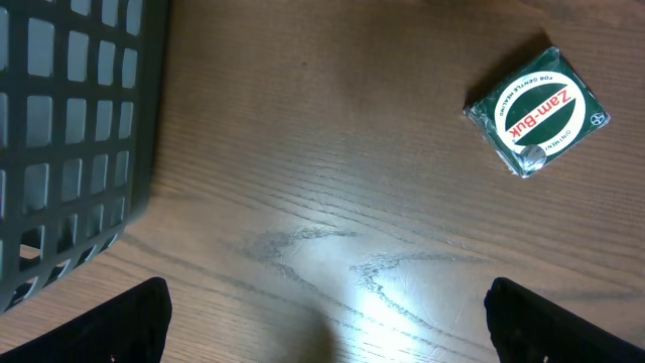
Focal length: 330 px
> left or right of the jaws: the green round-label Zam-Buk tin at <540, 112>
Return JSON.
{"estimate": "right"}
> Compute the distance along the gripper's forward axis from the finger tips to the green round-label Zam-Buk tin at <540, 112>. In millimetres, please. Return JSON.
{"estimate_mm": 143}
